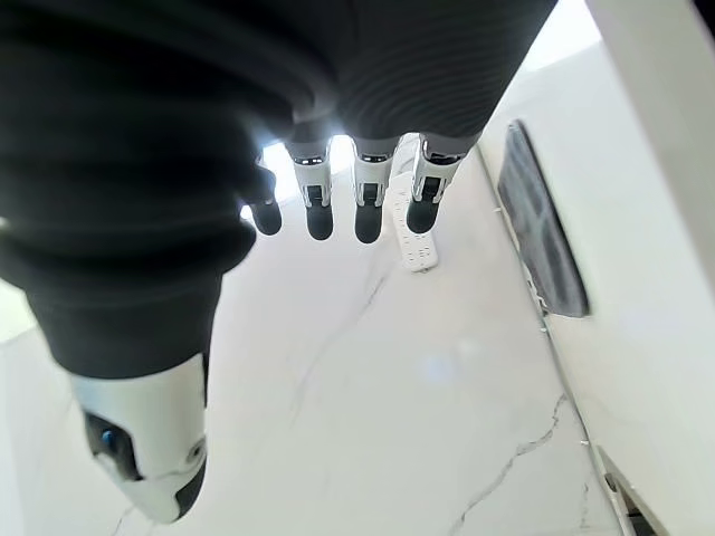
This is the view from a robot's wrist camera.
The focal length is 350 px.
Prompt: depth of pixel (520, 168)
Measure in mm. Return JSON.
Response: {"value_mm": 385}

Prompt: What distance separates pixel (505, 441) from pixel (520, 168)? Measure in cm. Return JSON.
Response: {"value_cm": 55.9}

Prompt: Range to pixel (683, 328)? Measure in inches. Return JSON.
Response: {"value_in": 7.5}

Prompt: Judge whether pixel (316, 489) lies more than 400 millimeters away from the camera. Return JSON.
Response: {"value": true}

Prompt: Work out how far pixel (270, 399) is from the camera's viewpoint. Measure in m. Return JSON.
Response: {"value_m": 0.912}

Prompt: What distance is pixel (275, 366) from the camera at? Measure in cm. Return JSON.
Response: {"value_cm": 90.9}

